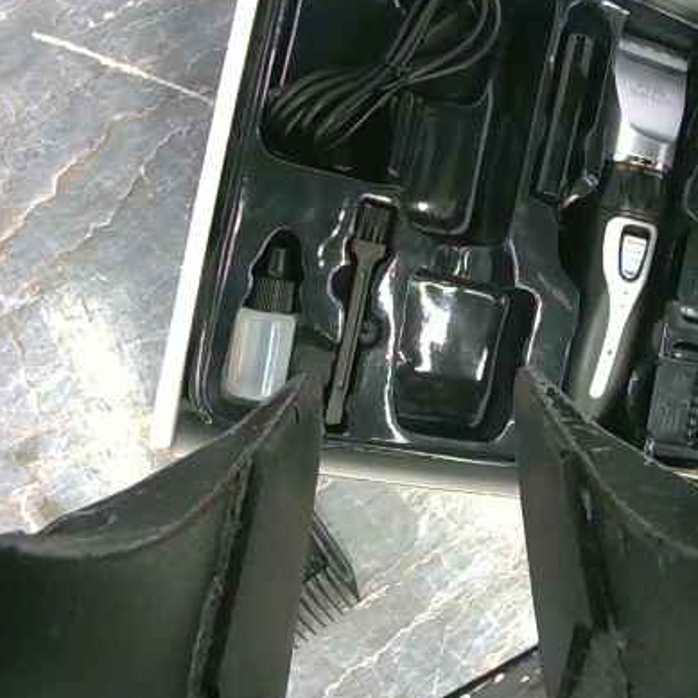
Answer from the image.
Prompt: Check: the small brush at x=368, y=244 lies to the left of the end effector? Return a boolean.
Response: True

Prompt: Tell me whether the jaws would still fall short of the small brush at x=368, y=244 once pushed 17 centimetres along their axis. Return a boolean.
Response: False

